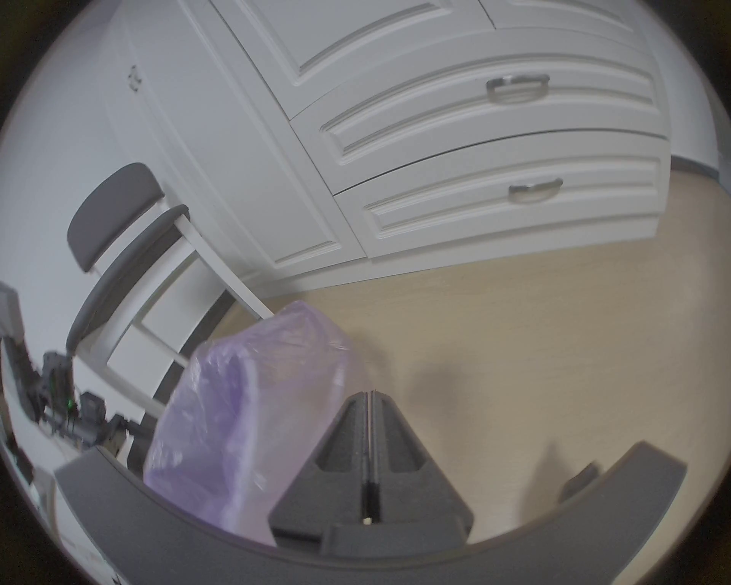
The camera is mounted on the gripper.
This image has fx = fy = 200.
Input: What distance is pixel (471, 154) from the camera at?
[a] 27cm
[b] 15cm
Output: a
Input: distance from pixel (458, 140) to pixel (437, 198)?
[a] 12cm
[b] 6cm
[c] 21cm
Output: a
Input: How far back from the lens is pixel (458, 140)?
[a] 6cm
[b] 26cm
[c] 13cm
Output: b
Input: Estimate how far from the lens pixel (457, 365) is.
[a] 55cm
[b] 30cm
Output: b
